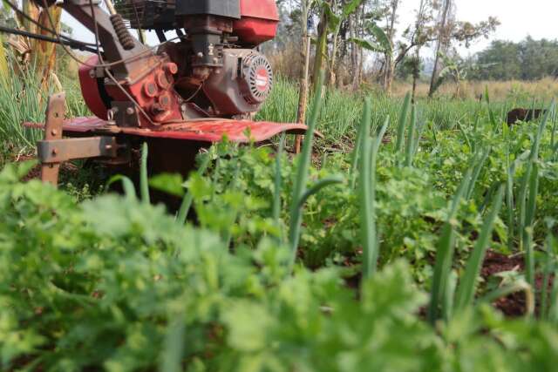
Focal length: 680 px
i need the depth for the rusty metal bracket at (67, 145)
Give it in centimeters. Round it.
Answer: I'd estimate 173 cm.
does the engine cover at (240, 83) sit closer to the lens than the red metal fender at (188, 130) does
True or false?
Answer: False
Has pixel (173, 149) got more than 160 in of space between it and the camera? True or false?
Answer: False
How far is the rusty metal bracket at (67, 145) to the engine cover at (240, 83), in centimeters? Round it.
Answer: I'd say 69 cm.
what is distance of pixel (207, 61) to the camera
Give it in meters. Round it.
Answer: About 2.09 m.
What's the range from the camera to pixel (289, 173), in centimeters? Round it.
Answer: It's roughly 136 cm from the lens.
